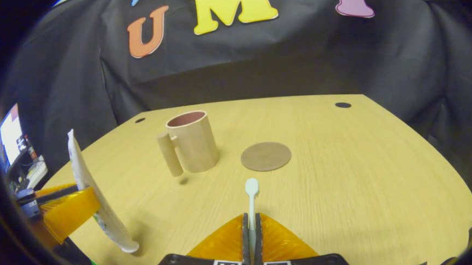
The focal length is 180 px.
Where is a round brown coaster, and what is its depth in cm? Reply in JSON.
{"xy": [266, 156], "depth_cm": 29.7}
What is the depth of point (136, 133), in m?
0.55
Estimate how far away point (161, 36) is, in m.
0.62
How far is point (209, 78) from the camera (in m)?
0.67
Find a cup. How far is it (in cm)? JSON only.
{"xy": [187, 140], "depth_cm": 24.7}
